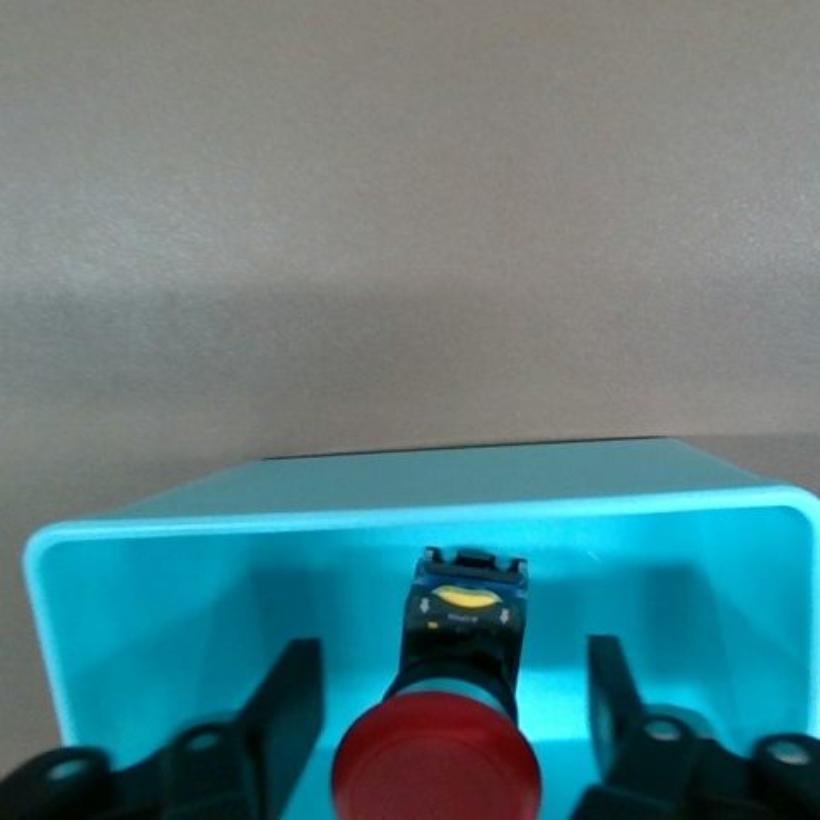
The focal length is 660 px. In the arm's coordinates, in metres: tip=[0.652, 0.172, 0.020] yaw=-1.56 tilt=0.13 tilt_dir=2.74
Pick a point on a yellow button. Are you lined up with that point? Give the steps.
Yellow button: pixel (470, 598)
Where the gripper would land: (466, 611)
Error right in the picture ≈ 0.005 m
Error up in the picture ≈ 0.025 m
Picture right, in the arm's axes = (cos(yaw), sin(yaw)) = (cos(-1.56), sin(-1.56)) = (0.011, -1.000)
Picture up, in the arm's axes = (-sin(yaw), cos(yaw)) = (1.000, 0.011)
Move = error right × picture right + error up × picture up = 0.005 × (0.011, -1.000) + 0.025 × (1.000, 0.011) = (0.025, -0.005) m
Goal = tip + move = (0.652, 0.172) + (0.025, -0.005) = (0.677, 0.167) m
Length of the move = √(0.025² + (-0.005)²) = 0.025 m
Lined up (within 0.02 m)? 0.025 ≥ 0.02, so no
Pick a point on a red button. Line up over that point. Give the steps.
Red button: pixel (429, 755)
Where the gripper would land: (466, 611)
Error right in the picture ≈ 0.001 m
Error up in the picture ≈ 0.017 m (as if seen from straight overhead; perspective puts the point's pixel below the landing spot)
Picture right, in the arm's axes = (cos(yaw), sin(yaw)) = (cos(-1.56), sin(-1.56)) = (0.011, -1.000)
Picture up, in the arm's axes = (-sin(yaw), cos(yaw)) = (1.000, 0.011)
Move = error right × picture right + error up × picture up = 0.001 × (0.011, -1.000) + 0.017 × (1.000, 0.011) = (0.017, -0.001) m
Goal = tip + move = (0.652, 0.172) + (0.017, -0.001) = (0.669, 0.171) m
Length of the move = √(0.017² + (-0.001)²) = 0.017 m
Lined up to begin with (within 0.02 m)? 0.017 < 0.02, so yes
